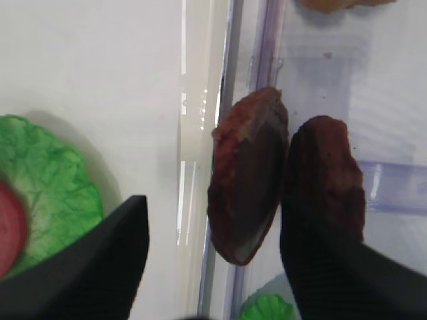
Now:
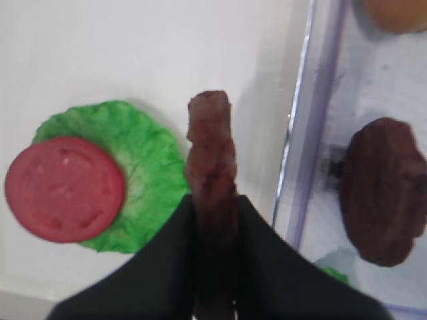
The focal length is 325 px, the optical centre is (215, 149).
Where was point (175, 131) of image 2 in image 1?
[87, 147]
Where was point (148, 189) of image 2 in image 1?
[55, 220]
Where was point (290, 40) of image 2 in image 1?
[214, 30]
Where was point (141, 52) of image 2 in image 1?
[40, 57]
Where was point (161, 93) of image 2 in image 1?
[69, 103]
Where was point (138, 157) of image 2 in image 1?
[40, 182]
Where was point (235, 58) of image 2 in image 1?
[152, 56]
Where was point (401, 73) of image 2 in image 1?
[348, 60]
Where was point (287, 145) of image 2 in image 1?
hidden
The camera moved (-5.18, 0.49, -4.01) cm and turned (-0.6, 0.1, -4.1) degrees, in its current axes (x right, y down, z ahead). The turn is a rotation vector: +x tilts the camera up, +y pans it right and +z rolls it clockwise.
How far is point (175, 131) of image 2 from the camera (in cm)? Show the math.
Match in image 1: (87, 147)
Lens distortion: small
Corrected for the turn = (87, 147) rotated by (0.6, -0.1, 4.1) degrees = (87, 134)
Shift in x = 87 - 175 = -88 px
Pixels from centre = 87 - 215 = -128 px
Depth = (focal length * move right - pixels from centre * move ahead) / shift = (325 * (-5.18) - (-128) * (-4.01)) / (-88) = (-1683.5 - 513.28) / (-88) = -2196.78 / (-88) = 25.0 cm
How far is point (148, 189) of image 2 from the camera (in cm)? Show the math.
Match in image 1: (55, 220)
Lens distortion: small
Corrected for the turn = (55, 220) rotated by (0.6, -0.1, 4.1) degrees = (50, 205)
Shift in x = 50 - 148 = -98 px
Pixels from centre = 50 - 215 = -165 px
Depth = (focal length * move right - pixels from centre * move ahead) / shift = (325 * (-5.18) - (-165) * (-4.01)) / (-98) = (-1683.5 - 661.65) / (-98) = -2345.15 / (-98) = 23.9 cm
